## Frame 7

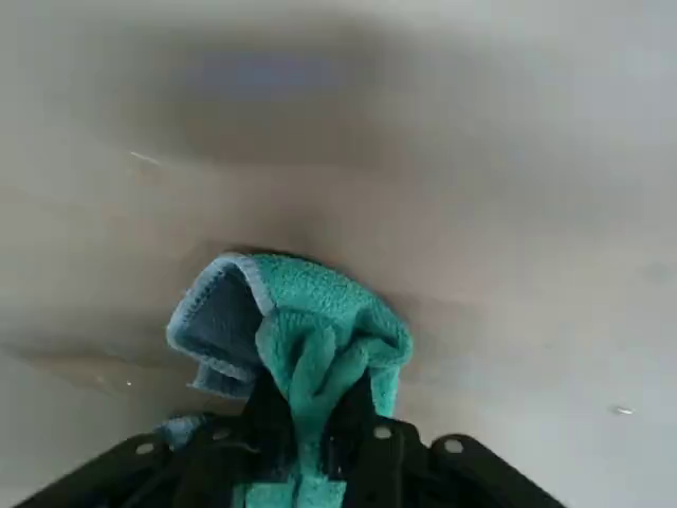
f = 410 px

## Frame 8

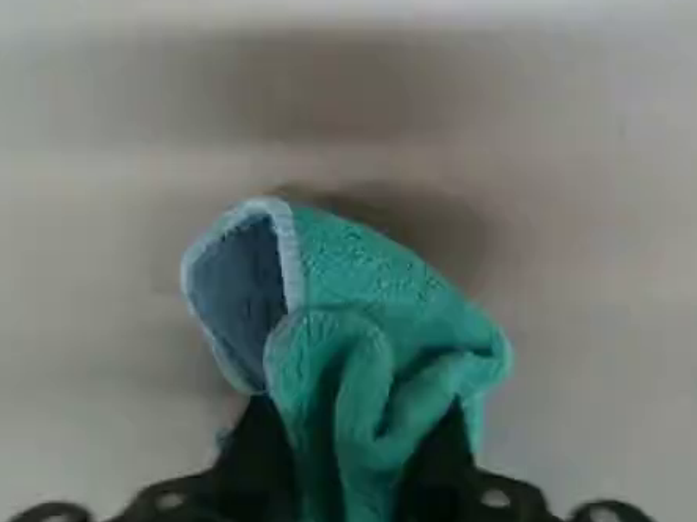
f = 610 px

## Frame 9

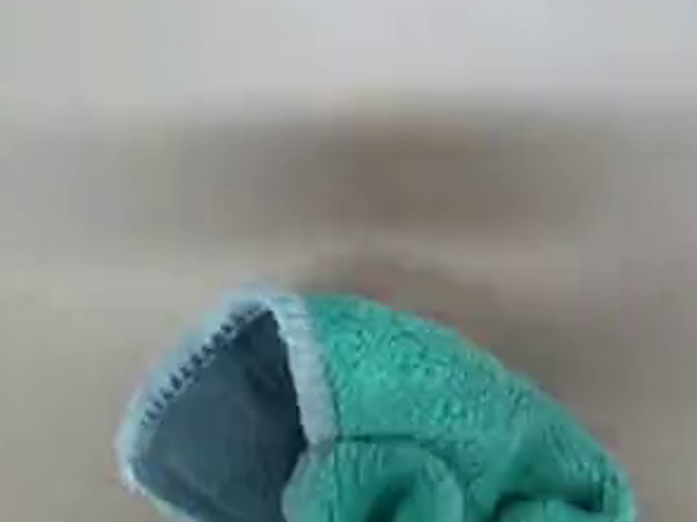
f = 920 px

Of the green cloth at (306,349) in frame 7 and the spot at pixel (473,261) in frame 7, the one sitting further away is the spot at pixel (473,261) in frame 7.
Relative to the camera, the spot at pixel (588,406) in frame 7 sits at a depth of 210 millimetres.
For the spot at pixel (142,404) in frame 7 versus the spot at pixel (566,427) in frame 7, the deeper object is the spot at pixel (566,427) in frame 7.
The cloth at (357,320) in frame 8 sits 130 millimetres from the camera.
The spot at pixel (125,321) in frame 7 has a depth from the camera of 156 millimetres.
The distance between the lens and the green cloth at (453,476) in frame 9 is 131 millimetres.
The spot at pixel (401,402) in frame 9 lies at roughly 134 millimetres from the camera.
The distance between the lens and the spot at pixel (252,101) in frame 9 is 212 millimetres.
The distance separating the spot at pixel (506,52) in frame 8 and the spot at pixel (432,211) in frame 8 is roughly 49 millimetres.
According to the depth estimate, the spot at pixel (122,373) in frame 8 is 211 millimetres from the camera.
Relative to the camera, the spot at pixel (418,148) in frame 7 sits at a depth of 131 millimetres.
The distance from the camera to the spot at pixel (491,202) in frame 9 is 211 millimetres.
